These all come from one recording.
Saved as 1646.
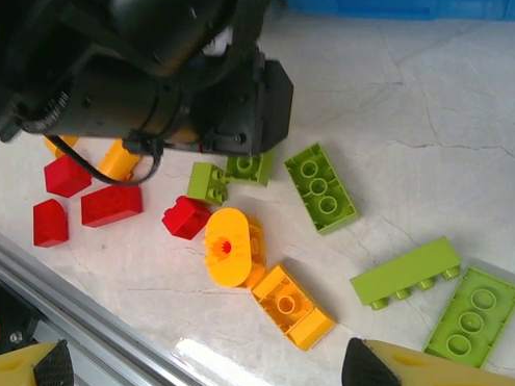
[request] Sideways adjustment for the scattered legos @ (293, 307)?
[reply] That's 66mm right.
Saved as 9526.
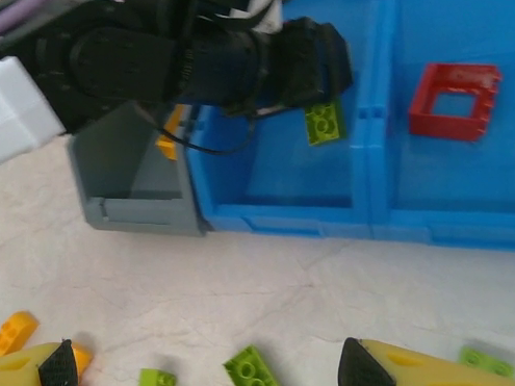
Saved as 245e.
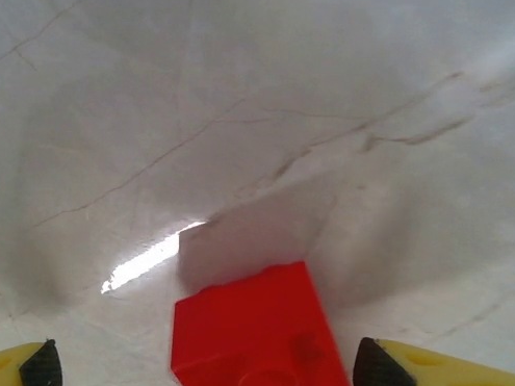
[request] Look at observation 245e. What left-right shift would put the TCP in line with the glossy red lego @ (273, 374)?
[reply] Approximately 13mm right.
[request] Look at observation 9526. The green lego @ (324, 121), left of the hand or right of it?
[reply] Right for the green lego @ (324, 121).
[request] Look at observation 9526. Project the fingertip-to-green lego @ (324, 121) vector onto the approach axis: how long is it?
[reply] 300mm.
